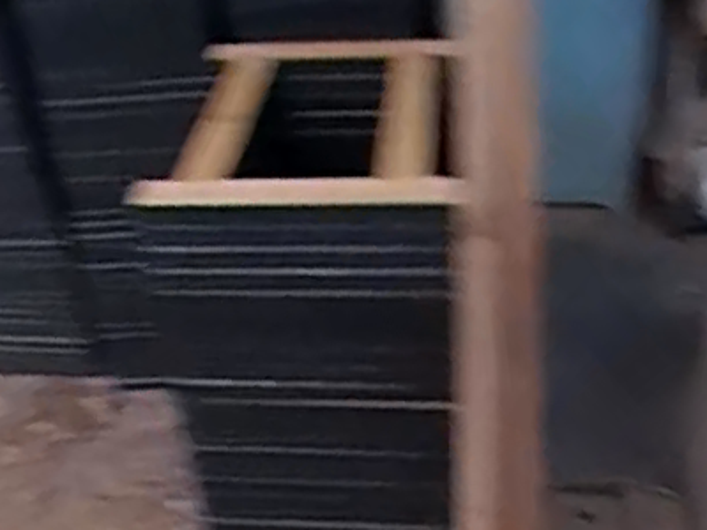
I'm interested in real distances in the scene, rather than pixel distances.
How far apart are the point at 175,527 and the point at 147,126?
0.44 meters

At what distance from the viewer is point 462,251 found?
532mm

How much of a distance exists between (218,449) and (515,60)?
1.078ft

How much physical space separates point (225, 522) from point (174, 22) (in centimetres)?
51.7

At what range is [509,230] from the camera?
530mm

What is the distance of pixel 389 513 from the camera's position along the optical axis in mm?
701

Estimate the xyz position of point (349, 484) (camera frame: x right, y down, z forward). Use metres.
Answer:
(-0.003, 0.152, 0.686)

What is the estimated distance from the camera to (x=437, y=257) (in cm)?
56.4

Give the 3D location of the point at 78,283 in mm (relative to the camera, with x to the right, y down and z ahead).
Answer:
(-342, 23, 1226)

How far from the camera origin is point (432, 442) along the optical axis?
0.65 meters

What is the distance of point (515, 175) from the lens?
20.24 inches

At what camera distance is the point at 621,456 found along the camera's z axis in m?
1.94

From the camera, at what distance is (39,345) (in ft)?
4.38

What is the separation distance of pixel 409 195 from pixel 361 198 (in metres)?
0.03

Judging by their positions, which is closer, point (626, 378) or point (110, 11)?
point (110, 11)

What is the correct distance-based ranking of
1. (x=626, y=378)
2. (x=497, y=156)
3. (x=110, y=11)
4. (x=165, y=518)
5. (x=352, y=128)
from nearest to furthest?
(x=497, y=156) → (x=352, y=128) → (x=110, y=11) → (x=165, y=518) → (x=626, y=378)

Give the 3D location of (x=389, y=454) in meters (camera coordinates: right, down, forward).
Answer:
(0.024, 0.127, 0.664)

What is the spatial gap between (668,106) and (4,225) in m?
2.11

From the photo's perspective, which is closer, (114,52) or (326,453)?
(326,453)

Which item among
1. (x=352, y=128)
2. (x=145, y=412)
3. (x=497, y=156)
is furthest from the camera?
(x=145, y=412)

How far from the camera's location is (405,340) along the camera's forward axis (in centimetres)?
60.8

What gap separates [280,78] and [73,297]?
64.5 cm

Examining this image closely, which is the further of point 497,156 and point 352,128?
point 352,128
